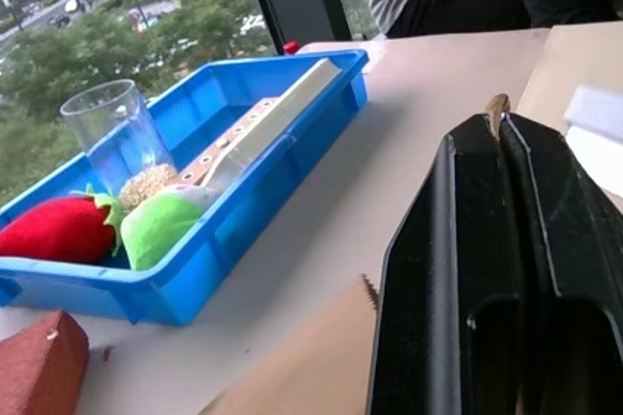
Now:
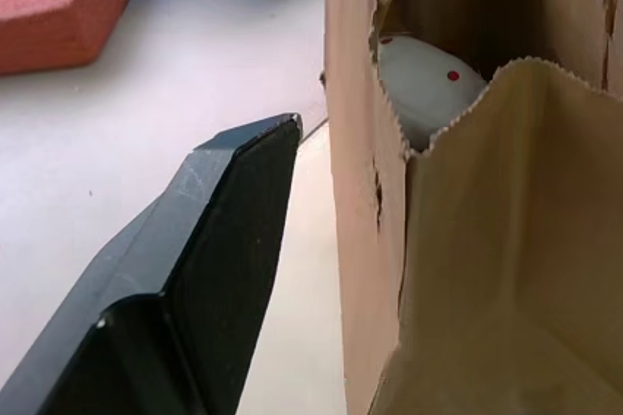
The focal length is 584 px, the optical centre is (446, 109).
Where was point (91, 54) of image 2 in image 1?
out of view
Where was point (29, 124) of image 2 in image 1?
out of view
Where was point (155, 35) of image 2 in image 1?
[121, 413]
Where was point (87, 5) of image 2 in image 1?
out of view
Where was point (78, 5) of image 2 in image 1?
out of view
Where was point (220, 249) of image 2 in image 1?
on the gripper
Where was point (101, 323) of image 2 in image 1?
on the gripper
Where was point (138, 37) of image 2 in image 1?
out of view
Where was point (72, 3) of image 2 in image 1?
out of view
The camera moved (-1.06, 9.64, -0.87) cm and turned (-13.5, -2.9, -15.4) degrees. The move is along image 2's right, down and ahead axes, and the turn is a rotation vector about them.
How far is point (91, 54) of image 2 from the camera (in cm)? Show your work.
Match in image 1: out of view, so can't triangulate
Depth ≈ 37.5 cm
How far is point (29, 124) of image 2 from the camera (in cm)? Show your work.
Match in image 1: out of view, so can't triangulate
Depth ≈ 34.3 cm
